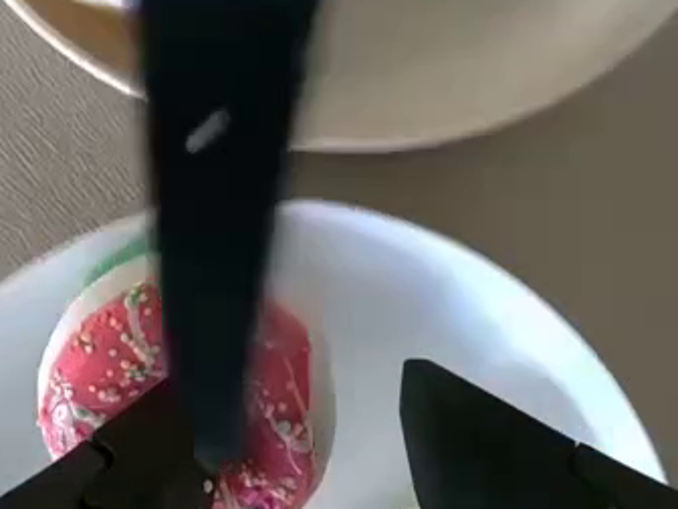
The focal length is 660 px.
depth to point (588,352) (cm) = 16.4
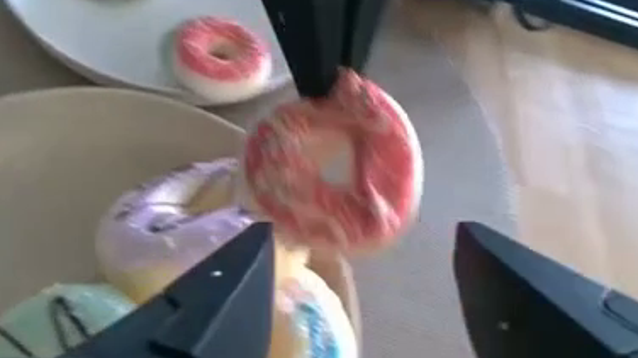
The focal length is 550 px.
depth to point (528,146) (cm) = 35.3
